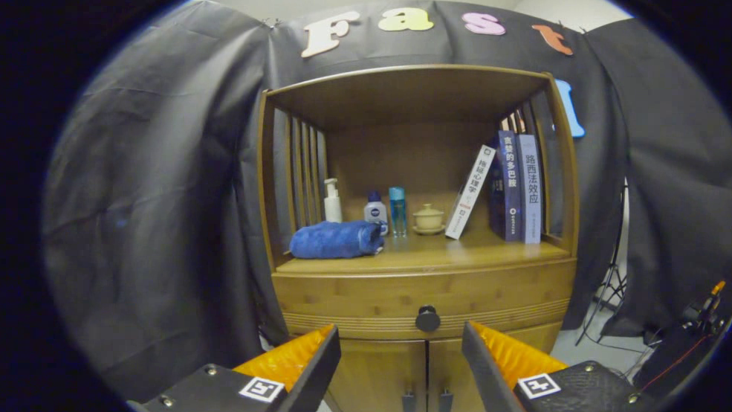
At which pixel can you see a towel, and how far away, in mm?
(336, 239), 434 mm

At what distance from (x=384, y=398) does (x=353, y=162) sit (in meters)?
0.719

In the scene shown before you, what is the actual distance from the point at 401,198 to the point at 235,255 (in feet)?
1.904

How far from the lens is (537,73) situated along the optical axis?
31.0 cm

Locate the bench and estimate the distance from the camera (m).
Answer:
(443, 256), 0.398 m

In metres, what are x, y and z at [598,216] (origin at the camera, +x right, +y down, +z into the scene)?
(0.894, 0.008, 0.625)

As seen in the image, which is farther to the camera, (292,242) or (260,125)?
(292,242)

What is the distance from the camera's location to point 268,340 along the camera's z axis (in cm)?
78.6

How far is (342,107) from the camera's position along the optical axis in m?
0.532

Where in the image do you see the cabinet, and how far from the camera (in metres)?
(421, 375), 0.344 metres

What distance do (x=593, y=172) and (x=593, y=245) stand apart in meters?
0.345

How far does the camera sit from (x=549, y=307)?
29.5 cm

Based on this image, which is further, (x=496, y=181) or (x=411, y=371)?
(x=496, y=181)

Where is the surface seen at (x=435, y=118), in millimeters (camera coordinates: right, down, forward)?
(186, -293, 638)

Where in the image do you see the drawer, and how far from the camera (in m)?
(368, 299), 0.352 m

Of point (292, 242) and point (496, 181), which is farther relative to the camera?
point (496, 181)

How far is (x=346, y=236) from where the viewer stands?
434mm

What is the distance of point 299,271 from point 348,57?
3.011 ft

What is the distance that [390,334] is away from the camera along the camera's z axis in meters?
0.349

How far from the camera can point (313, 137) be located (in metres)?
0.638

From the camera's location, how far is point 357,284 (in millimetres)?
354
